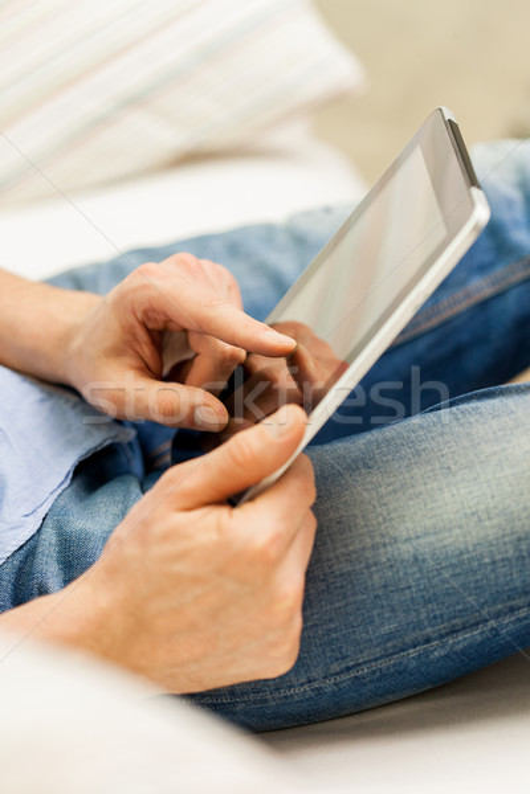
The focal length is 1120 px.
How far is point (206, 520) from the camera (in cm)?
45.7
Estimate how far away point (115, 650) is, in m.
0.48
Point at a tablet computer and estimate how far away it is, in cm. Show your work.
Pixel: (378, 271)
Endpoints: (235, 502), (460, 134)
Span in the image = sqrt((460 - 235)^2 + (502 - 134)^2) = 431 px
Physical span ≈ 19.5 cm
Depth = focal length * physical span / span in the image = 1120 * 19.5 / 431 = 50.7 cm
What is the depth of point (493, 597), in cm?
49.3
